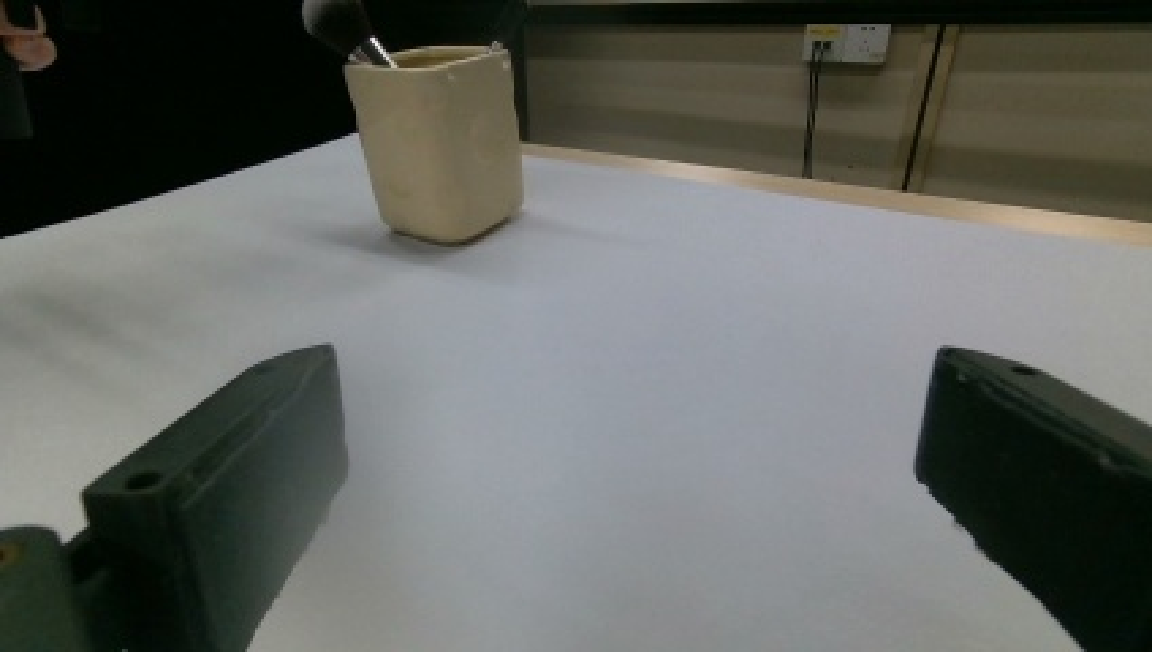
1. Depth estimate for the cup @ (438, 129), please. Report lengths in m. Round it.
0.34m
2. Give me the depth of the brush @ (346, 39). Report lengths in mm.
349mm
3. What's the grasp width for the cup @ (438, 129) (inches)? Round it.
4in
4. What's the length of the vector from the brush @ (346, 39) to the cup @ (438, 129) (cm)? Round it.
8cm
